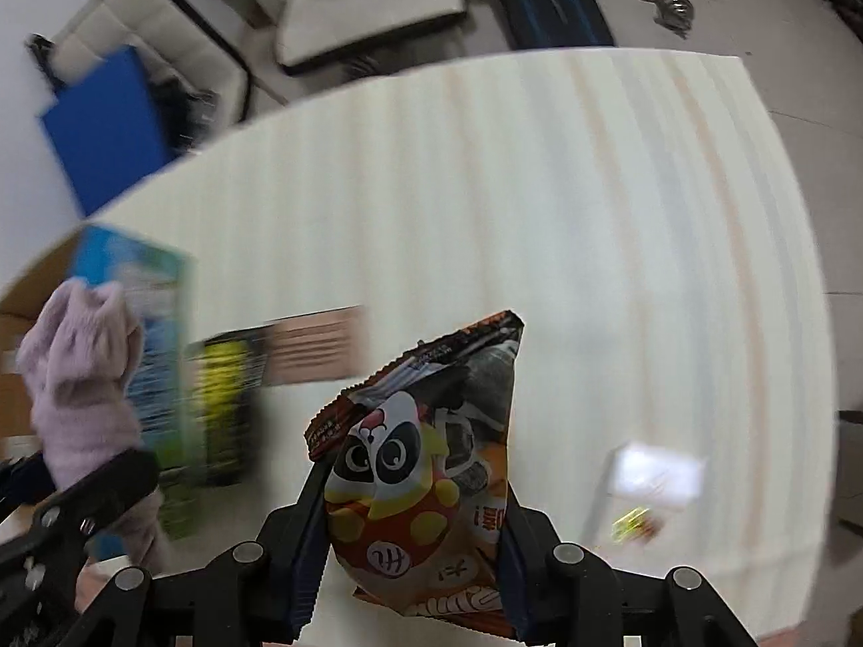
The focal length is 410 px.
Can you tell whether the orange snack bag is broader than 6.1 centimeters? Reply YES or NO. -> NO
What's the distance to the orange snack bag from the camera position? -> roughly 9.2 centimeters
